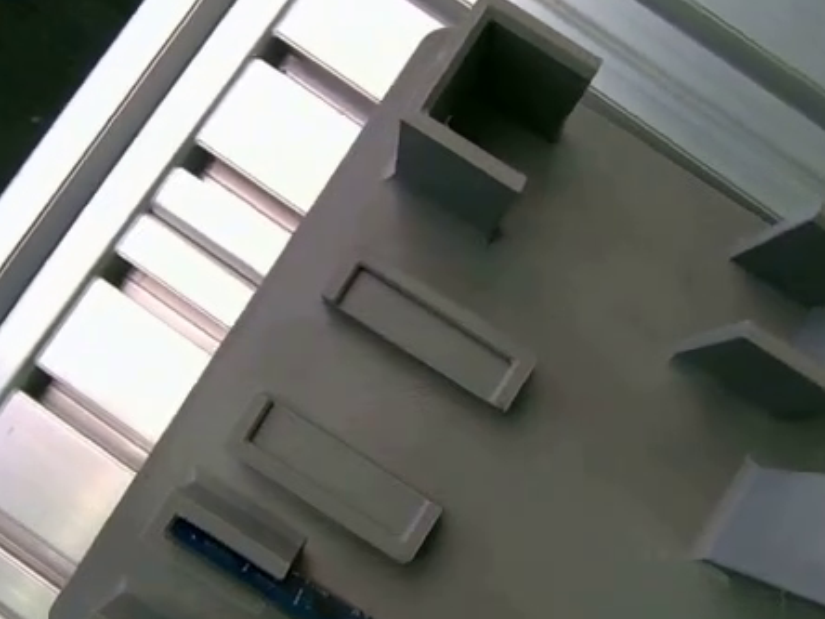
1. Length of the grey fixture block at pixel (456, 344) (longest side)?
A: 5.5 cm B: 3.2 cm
A
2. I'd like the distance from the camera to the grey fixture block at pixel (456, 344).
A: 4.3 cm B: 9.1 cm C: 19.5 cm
C
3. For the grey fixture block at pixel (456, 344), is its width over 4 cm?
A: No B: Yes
A
